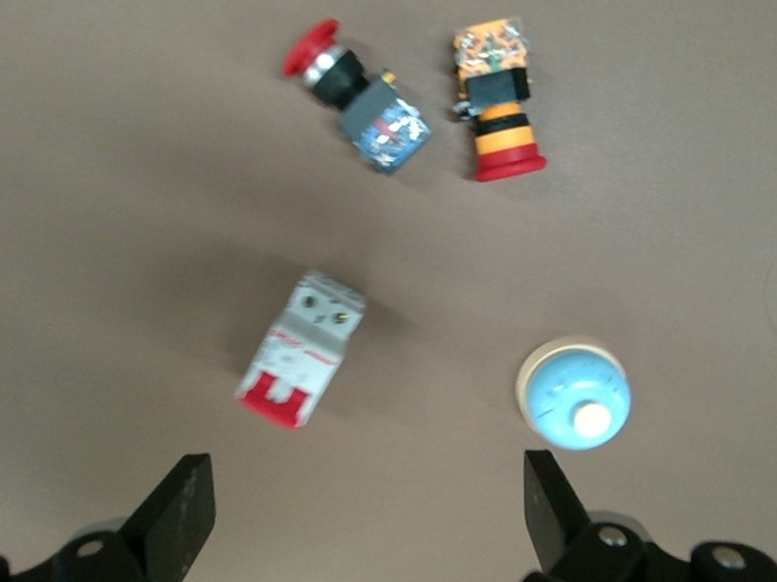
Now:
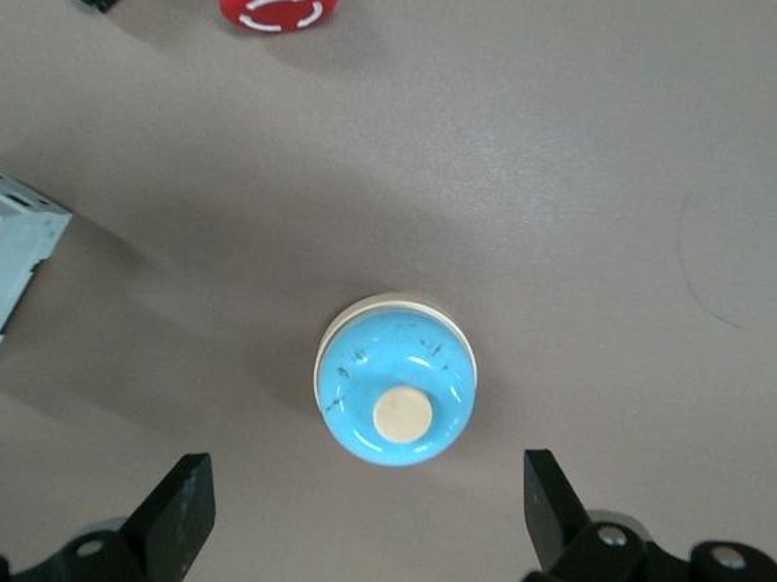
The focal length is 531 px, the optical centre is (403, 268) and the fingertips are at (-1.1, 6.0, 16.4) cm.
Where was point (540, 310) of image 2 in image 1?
[667, 344]
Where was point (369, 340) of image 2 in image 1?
[566, 374]
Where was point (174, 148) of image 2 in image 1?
[430, 253]
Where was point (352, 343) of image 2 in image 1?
[555, 376]
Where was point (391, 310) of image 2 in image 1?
[573, 351]
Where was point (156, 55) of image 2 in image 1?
[418, 195]
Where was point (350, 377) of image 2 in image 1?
[555, 398]
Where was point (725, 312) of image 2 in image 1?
out of view
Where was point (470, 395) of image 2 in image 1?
[628, 403]
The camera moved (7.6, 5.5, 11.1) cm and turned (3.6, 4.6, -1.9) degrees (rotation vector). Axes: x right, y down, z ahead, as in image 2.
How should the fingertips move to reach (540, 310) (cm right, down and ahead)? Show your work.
In image 1: (667, 344)
Lens distortion: small
With the camera's turn undone = (667, 344) rotated by (-3.6, -4.6, 1.9) degrees = (615, 383)
Disparity in x = 615 - 540 = 75 px
Pixels from centre = 615 - 403 = 212 px
Depth = (focal length * move right - pixels from centre * move ahead) / disparity = (531 * 7.6 - 212 * 11.1) / 75 = (4035.6 - 2353.2) / 75 = 1682.4 / 75 = 22.4 cm
Right of the camera = (x - centre x) * depth / focal length = (540 - 403) * 22.4 / 531 = 5.8 cm
Down from the camera = (y - centre y) * depth / focal length = (310 - 268) * 22.4 / 531 = 1.8 cm
Offset = (right, down, depth) - fingertips = (5.8, 1.8, 22.4) - (-1.1, 6.0, 16.4) = (6.9, -4.2, 6.0) cm
Would the fingertips close on that exact spot? no
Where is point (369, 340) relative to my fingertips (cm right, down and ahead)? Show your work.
In image 1: (566, 374)
Lens distortion: small
With the camera's turn undone = (566, 374) rotated by (-3.6, -4.6, 1.9) degrees = (518, 411)
Disparity in x = 518 - 369 = 149 px
Pixels from centre = 518 - 403 = 115 px
Depth = (focal length * move right - pixels from centre * move ahead) / disparity = (531 * 7.6 - 115 * 11.1) / 149 = (4035.6 - 1276.5) / 149 = 2759.1 / 149 = 18.5 cm
Right of the camera = (x - centre x) * depth / focal length = (369 - 403) * 18.5 / 531 = -1.2 cm
Down from the camera = (y - centre y) * depth / focal length = (340 - 268) * 18.5 / 531 = 2.5 cm
Offset = (right, down, depth) - fingertips = (-1.2, 2.5, 18.5) - (-1.1, 6.0, 16.4) = (-0.1, -3.5, 2.1) cm
Would the fingertips close on that exact spot? no
